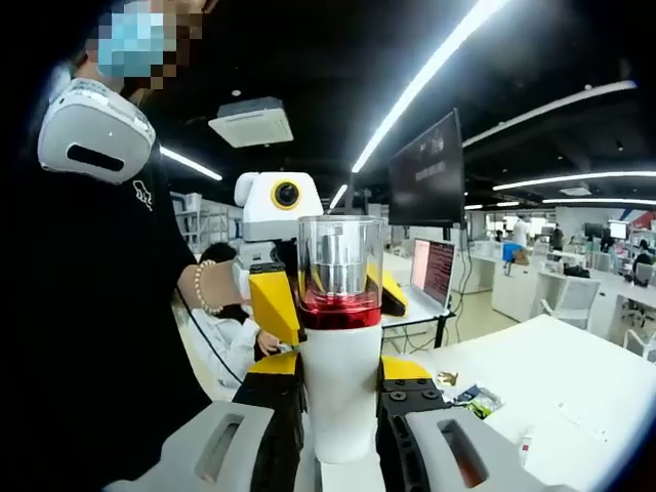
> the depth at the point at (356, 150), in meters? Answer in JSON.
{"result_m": 3.815}
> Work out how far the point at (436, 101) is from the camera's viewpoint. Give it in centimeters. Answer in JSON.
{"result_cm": 211.0}
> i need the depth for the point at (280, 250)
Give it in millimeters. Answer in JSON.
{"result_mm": 198}
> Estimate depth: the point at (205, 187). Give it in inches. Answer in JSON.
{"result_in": 200.8}
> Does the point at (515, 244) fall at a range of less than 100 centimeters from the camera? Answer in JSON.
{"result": false}
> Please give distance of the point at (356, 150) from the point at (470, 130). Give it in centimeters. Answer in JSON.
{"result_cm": 217.2}
